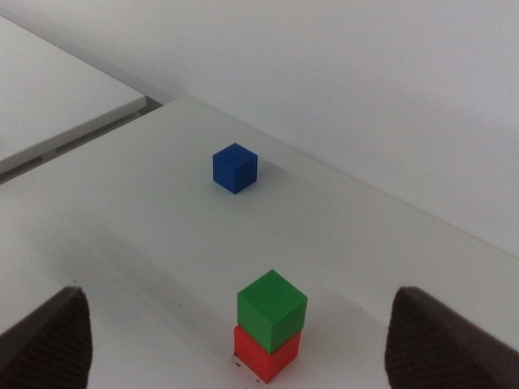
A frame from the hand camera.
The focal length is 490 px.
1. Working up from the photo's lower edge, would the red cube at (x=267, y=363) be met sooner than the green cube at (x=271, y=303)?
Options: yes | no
yes
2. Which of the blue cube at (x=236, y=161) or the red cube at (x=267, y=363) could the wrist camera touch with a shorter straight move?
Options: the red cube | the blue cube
the red cube
